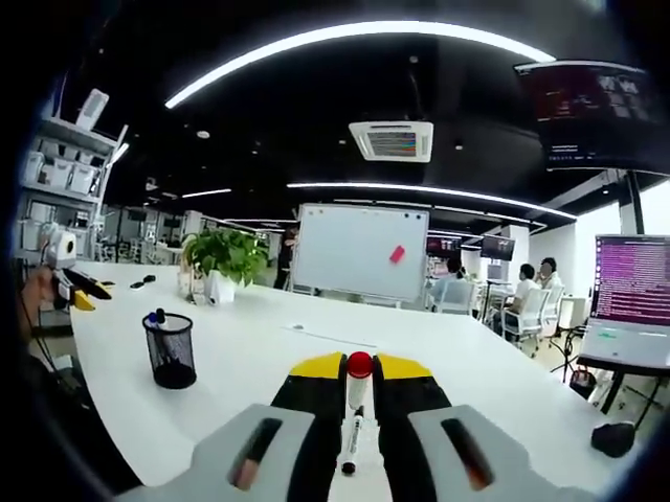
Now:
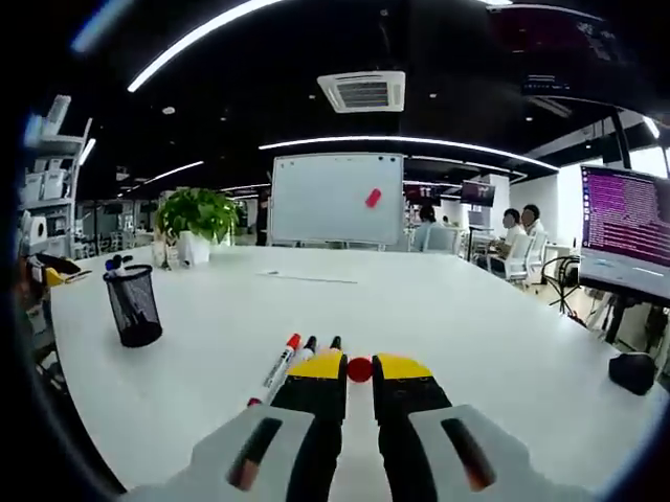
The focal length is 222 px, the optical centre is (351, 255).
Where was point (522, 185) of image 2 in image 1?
[542, 236]
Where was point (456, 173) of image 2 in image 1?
[478, 223]
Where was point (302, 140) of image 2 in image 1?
[330, 183]
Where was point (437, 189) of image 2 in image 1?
[458, 242]
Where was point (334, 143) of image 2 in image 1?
[361, 189]
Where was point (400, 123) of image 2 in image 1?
[426, 174]
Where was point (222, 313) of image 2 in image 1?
[252, 365]
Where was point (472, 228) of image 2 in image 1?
[490, 282]
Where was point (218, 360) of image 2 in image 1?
hidden
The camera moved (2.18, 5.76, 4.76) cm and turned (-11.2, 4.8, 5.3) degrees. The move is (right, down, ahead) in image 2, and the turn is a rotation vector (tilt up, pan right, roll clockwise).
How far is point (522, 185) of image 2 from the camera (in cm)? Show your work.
Same point in image 1: (542, 236)
Lens distortion: too large to triangulate
Depth by eye ≈ 457.2 cm
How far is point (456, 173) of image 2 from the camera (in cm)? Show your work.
Same point in image 1: (478, 223)
Lens distortion: too large to triangulate
Depth by eye ≈ 534.2 cm
